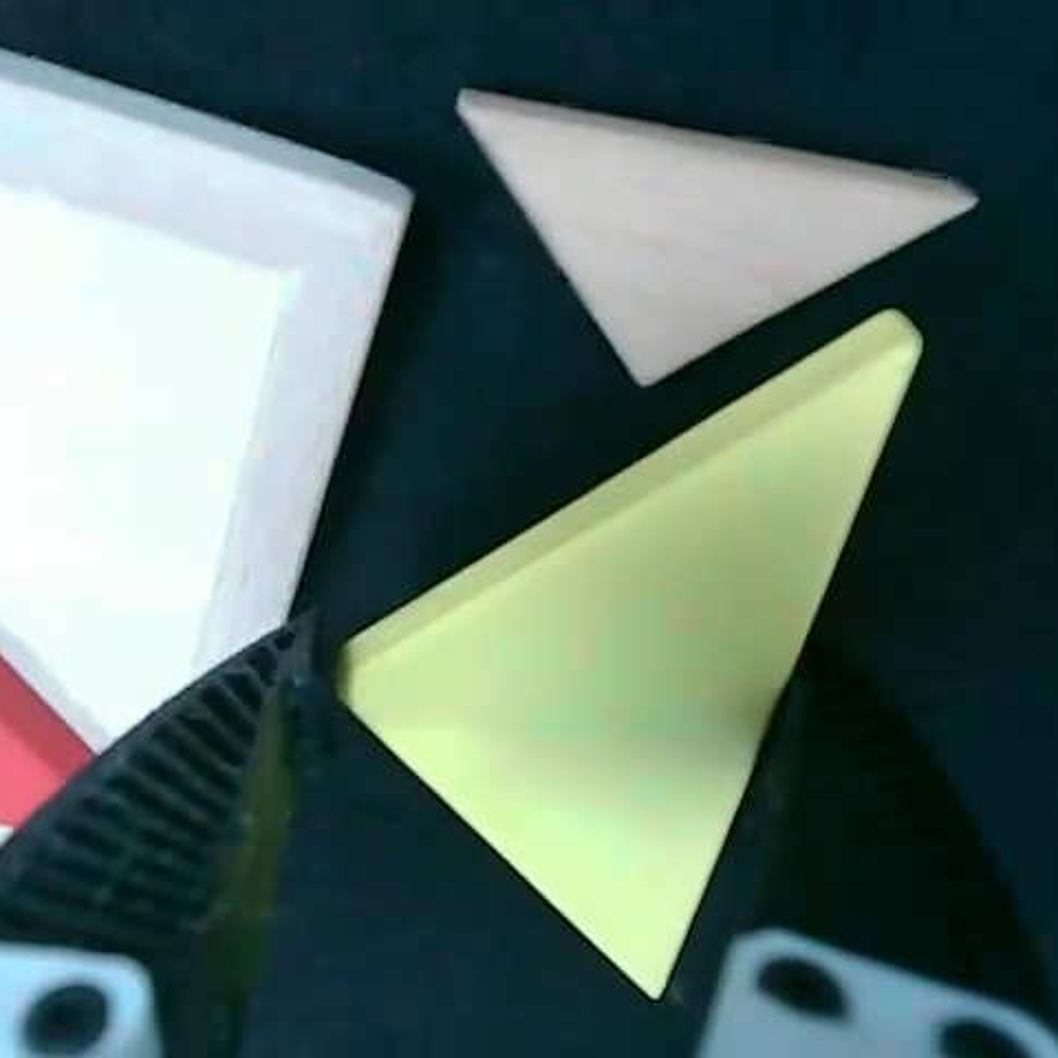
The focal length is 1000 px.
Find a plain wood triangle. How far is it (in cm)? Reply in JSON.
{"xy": [706, 210], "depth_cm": 10.4}
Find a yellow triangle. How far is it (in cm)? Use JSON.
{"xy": [640, 706], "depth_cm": 11.9}
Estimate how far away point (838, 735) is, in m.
0.104
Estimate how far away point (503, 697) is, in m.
0.121
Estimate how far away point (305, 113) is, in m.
0.106
